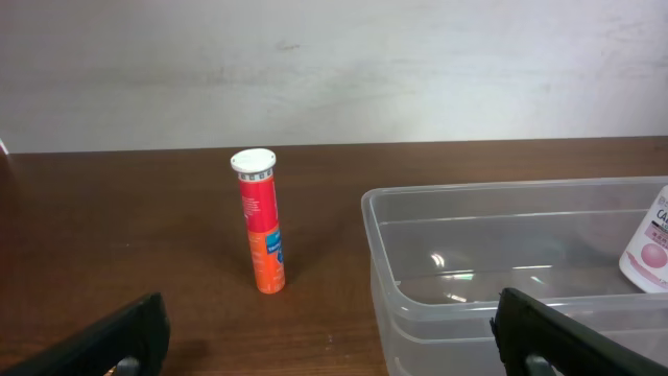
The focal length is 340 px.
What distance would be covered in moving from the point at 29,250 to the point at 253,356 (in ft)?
1.008

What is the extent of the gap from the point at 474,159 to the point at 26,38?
74.2 cm

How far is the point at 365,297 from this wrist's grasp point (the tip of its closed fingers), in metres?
0.238

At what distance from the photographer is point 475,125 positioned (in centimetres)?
63.6

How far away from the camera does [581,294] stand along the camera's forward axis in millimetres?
321

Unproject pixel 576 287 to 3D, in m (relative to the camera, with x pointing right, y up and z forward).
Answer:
(0.236, -0.096, 0.328)

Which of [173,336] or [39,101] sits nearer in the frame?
[173,336]

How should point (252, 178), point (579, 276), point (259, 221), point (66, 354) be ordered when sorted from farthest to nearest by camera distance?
point (579, 276) > point (259, 221) > point (252, 178) > point (66, 354)

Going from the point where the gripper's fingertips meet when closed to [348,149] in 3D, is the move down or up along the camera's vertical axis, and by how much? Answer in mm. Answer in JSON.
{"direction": "up", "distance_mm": 105}

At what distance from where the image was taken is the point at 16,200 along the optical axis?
47.0 centimetres

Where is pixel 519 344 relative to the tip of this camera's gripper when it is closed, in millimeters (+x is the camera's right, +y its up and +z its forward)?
(47, -5, -11)

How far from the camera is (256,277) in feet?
1.063

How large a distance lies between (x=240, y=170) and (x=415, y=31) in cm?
43.1

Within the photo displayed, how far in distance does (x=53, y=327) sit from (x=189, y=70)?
41.4 centimetres

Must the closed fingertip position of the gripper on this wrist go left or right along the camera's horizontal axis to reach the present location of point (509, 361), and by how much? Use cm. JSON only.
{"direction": "right", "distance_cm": 4.7}

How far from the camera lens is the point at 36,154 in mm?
605

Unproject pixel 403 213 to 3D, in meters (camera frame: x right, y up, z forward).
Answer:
(0.061, -0.022, 0.301)

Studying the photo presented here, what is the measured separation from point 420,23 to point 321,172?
288 mm

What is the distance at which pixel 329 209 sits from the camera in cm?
45.0

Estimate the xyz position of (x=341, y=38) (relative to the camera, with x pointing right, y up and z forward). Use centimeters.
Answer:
(1.1, 24.4, 54.8)

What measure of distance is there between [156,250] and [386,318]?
286mm

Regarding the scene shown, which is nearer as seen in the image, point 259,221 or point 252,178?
point 252,178

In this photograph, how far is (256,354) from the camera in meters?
0.271

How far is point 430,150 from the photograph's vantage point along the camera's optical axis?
60.9 centimetres

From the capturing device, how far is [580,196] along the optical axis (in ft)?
1.005

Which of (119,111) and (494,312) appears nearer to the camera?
(494,312)

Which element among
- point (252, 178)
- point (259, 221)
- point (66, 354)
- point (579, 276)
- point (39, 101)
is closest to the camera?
point (66, 354)
